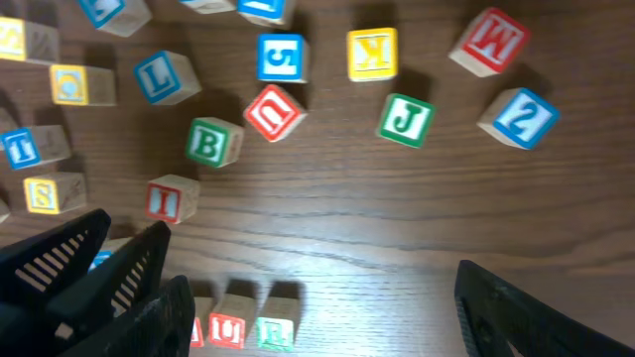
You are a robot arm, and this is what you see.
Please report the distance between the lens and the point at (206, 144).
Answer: approx. 23.9 cm
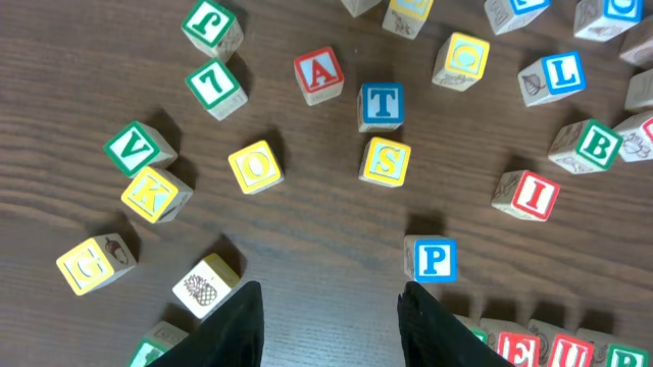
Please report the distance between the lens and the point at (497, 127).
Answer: approx. 27.4 cm
